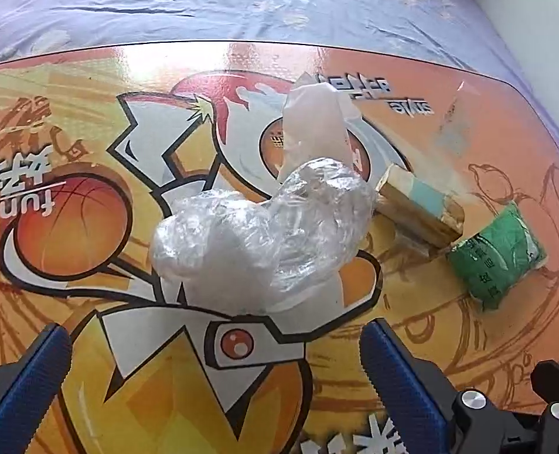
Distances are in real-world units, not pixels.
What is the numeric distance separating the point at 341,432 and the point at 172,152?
153 millimetres

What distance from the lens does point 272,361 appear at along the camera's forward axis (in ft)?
0.448

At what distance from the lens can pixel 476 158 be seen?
0.229 metres

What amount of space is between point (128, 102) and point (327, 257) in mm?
143

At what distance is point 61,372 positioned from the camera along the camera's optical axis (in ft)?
0.290

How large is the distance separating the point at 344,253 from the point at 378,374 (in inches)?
1.96

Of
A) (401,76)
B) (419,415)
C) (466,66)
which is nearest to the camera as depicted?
(419,415)

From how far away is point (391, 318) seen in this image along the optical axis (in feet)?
0.514

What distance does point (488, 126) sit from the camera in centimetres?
25.6

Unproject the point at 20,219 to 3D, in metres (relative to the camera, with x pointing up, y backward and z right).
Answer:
(0.003, -0.138, -0.121)

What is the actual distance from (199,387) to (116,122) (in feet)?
0.471

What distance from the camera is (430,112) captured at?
24.1 cm

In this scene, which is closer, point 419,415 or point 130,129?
point 419,415

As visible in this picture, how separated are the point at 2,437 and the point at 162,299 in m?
0.090

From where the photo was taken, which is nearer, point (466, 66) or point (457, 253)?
point (457, 253)

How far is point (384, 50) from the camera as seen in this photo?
74.1 cm

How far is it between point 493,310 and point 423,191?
78 mm

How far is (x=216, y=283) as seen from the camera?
116 millimetres

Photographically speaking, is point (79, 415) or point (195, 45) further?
point (195, 45)

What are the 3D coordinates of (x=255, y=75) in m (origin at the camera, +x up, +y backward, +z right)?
(0.097, -0.218, -0.013)

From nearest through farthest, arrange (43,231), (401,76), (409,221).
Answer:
(43,231)
(409,221)
(401,76)

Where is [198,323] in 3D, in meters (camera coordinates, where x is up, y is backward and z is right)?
(-0.038, -0.137, -0.032)

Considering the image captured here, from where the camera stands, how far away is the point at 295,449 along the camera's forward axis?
0.121 meters
